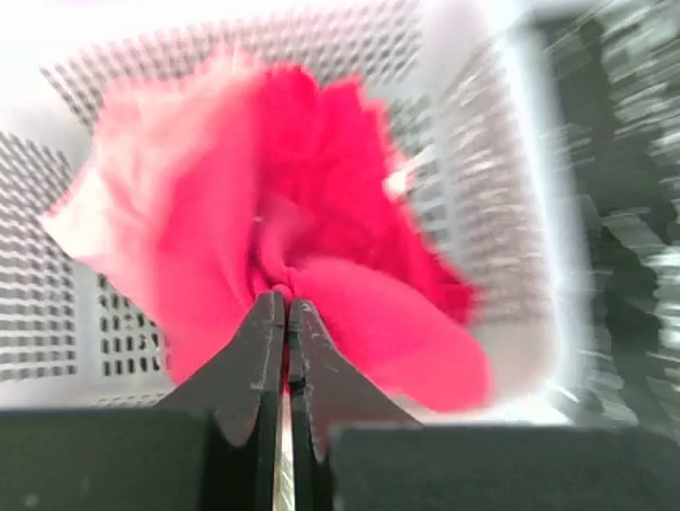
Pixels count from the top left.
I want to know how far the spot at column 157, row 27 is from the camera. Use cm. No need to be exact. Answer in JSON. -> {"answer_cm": 36}
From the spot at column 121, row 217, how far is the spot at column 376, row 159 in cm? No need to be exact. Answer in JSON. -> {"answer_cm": 18}
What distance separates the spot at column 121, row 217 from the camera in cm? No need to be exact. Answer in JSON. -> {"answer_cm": 41}
